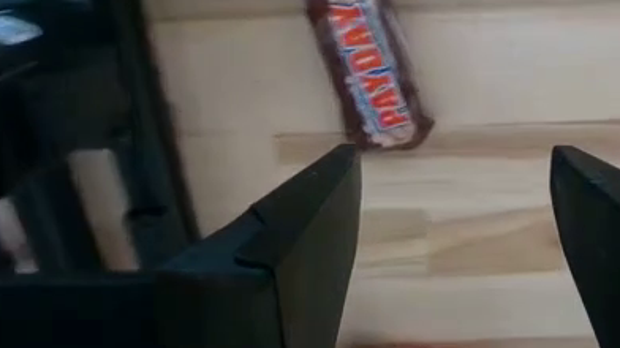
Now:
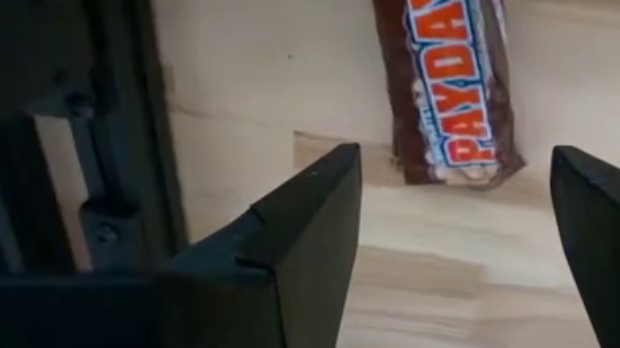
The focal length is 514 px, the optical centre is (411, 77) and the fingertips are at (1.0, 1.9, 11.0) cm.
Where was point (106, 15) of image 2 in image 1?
[133, 68]
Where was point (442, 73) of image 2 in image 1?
[363, 68]
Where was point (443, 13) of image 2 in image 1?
[356, 30]
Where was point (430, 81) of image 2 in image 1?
[357, 74]
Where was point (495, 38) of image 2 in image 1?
[393, 40]
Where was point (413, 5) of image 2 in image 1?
[337, 28]
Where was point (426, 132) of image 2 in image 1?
[360, 110]
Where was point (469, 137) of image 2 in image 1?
[390, 108]
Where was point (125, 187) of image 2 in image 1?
[157, 194]
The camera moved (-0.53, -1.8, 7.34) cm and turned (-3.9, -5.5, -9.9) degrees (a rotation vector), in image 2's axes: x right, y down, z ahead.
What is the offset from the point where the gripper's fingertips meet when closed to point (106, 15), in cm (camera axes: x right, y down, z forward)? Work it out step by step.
In image 1: (133, 68)
Lens distortion: small
Without the rotation = (133, 68) rotated by (3.9, 5.5, 9.9) degrees = (200, -8)
Parallax in x = 200 - 106 = 94 px
Pixels from centre = 200 - 411 = -211 px
Depth = (focal length * move right - pixels from centre * move ahead) / parallax = (514 * (-0.53) - (-211) * 7.34) / 94 = (-272.42 - (-1548.74)) / 94 = 1276.32 / 94 = 13.6 cm
Right of the camera = (x - centre x) * depth / focal length = (106 - 411) * 13.6 / 514 = -8.1 cm
Down from the camera = (y - centre y) * depth / focal length = (15 - 77) * 13.6 / 514 = -1.6 cm
From the fingertips = (right, down, depth) - fingertips = (-8.1, -1.6, 13.6) - (1.0, 1.9, 11.0) = (-9.1, -3.5, 2.6) cm
Between the fingers? no
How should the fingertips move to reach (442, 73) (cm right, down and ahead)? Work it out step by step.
In image 1: (363, 68)
Lens distortion: small
Without the rotation = (363, 68) rotated by (3.9, 5.5, 9.9) degrees = (417, 29)
Parallax in y = 29 - 73 = -44 px
Pixels from centre = 29 - 77 = -48 px
Depth = (focal length * move down - pixels from centre * move ahead) / parallax = (514 * (-1.8) - (-48) * 7.34) / (-44) = (-925.2 - (-352.32)) / (-44) = -572.88 / (-44) = 13.0 cm
Right of the camera = (x - centre x) * depth / focal length = (442 - 411) * 13.0 / 514 = 0.8 cm
Down from the camera = (y - centre y) * depth / focal length = (73 - 77) * 13.0 / 514 = -0.1 cm
From the fingertips = (right, down, depth) - fingertips = (0.8, -0.1, 13.0) - (1.0, 1.9, 11.0) = (-0.2, -2.0, 2.0) cm
Between the fingers? no
